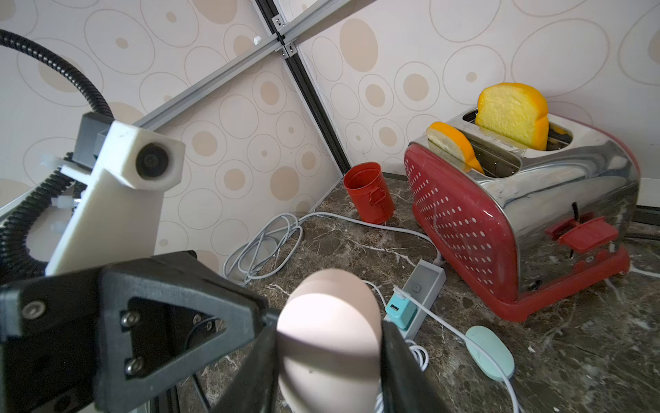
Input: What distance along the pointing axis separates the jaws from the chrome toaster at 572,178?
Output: 163 millimeters from the fingertips.
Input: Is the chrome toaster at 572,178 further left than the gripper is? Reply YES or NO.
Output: NO
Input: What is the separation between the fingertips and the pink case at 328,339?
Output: The pink case at 328,339 is 14 millimeters away.
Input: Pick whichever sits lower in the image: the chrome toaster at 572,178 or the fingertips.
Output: In the image, the fingertips appear lower than the chrome toaster at 572,178.
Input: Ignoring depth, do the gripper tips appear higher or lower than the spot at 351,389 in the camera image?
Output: In the camera image, the gripper tips appear higher than the spot at 351,389.
